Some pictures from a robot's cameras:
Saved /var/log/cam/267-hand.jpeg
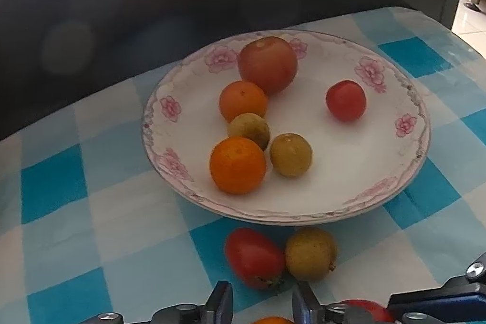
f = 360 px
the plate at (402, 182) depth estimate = 17.7 centimetres
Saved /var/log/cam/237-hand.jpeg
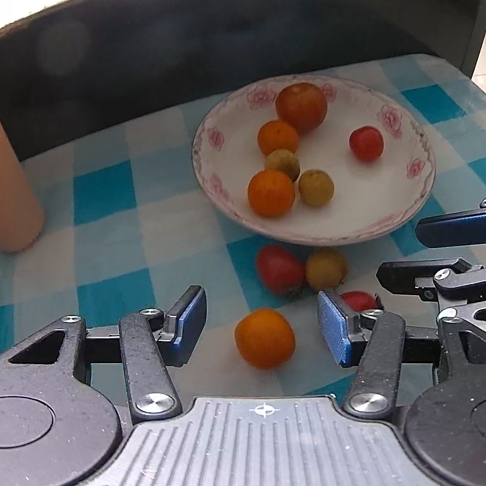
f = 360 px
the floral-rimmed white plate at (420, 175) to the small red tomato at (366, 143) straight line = 4.9 centimetres
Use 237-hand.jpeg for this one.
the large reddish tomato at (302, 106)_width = 4.2 centimetres
